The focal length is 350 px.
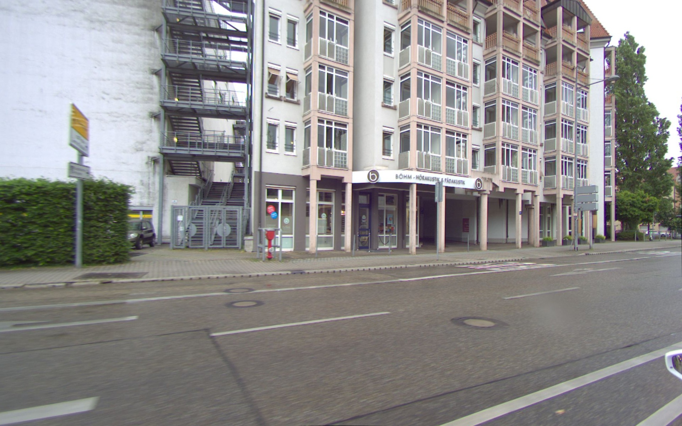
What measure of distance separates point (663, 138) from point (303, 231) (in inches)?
2018

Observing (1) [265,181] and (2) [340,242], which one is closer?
(1) [265,181]

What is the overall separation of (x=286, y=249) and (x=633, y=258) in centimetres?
1699

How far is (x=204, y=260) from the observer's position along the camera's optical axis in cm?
1302

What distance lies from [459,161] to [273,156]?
35.3ft

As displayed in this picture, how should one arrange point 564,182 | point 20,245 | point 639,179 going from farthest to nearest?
point 639,179, point 564,182, point 20,245

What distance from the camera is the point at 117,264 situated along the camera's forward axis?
38.6 ft

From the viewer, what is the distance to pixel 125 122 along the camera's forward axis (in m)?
23.5

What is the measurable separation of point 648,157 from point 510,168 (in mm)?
33726

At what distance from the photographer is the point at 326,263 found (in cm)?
1358

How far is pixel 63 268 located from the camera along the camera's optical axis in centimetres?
1092

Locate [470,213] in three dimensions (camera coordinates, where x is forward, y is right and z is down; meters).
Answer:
(26.83, 9.72, -0.14)

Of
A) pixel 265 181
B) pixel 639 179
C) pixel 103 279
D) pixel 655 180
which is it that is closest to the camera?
pixel 103 279

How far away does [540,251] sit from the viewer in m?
21.0

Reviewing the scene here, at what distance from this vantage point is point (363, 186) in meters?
19.3

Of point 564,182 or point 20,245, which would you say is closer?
point 20,245

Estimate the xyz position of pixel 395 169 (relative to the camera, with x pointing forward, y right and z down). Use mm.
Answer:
(18394, 2743, -2328)

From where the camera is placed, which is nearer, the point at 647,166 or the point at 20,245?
the point at 20,245

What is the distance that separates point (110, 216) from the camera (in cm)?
1195

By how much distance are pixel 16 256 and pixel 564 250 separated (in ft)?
85.8

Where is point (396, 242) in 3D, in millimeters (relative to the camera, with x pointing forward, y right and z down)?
(22618, 3408, 1673)

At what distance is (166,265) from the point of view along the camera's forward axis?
1212 cm

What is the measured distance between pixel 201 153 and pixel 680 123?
83172 millimetres
